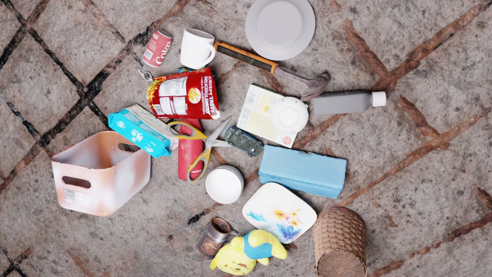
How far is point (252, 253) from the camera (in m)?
1.036
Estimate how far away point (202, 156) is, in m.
0.995
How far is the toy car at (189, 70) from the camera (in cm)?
98.7
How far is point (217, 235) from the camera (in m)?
1.077
